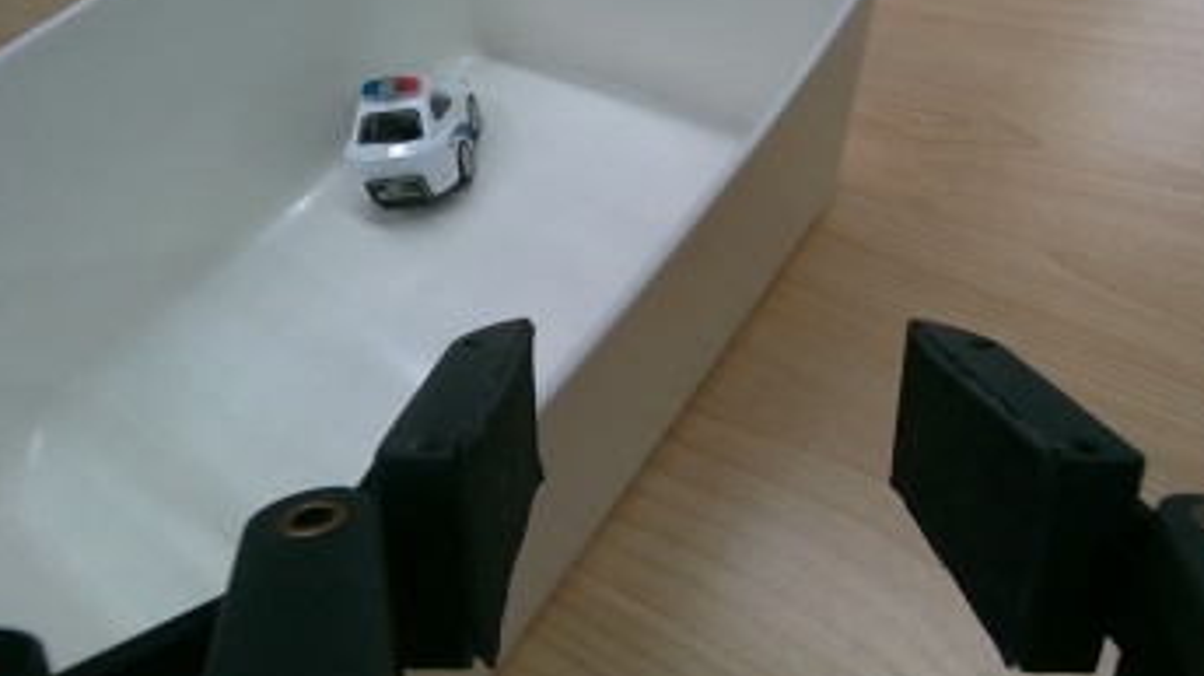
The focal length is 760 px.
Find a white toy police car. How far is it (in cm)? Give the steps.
Pixel: (411, 152)
Opposite edges: (351, 143), (477, 143)
Apparent size = 477 - 351 = 126 px
Actual size ~ 4.5 cm
Distance from the camera = focal length * actual size / apparent size = 760 * 4.5 / 126 = 27.1 cm
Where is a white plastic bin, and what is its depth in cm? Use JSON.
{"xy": [187, 320], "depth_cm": 27.1}
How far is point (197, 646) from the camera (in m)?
0.063
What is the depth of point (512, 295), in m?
0.258
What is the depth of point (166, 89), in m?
0.245
